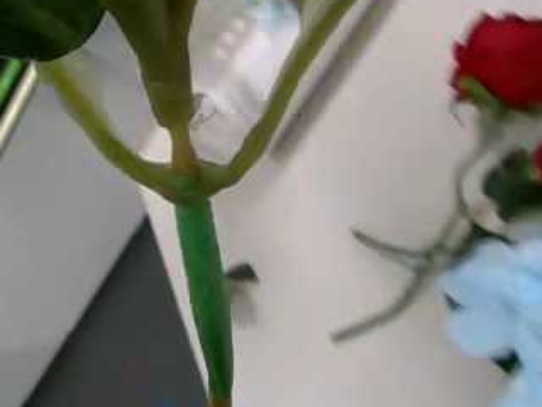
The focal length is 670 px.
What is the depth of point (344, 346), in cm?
55.4
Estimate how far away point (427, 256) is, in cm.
52.3
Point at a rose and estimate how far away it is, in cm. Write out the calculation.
Location: (514, 63)
Edges: (507, 106), (518, 15)
Size in pixels = √((518 - 507)² + (106 - 15)²) = 92 px
True size ≈ 6.6 cm
Distance = focal length · true size / size in pixels = 670 · 6.6 / 92 = 48.1 cm
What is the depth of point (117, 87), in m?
2.492
